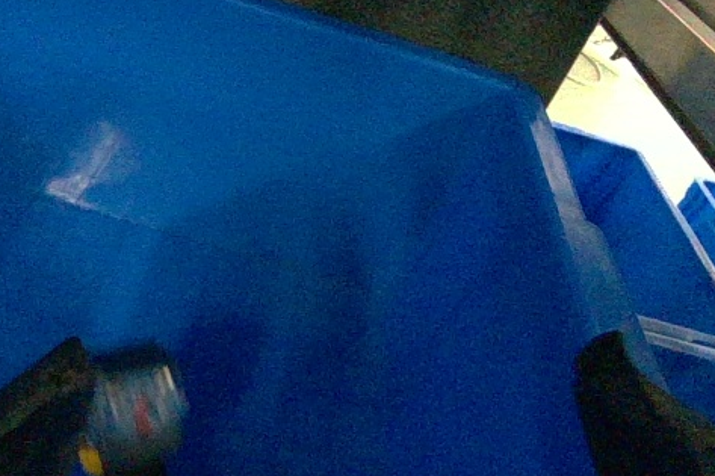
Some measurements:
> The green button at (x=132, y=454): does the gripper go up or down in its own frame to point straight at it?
down
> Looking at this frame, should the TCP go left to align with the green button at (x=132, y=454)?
yes
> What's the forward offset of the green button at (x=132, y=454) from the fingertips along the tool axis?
about 7.9 centimeters
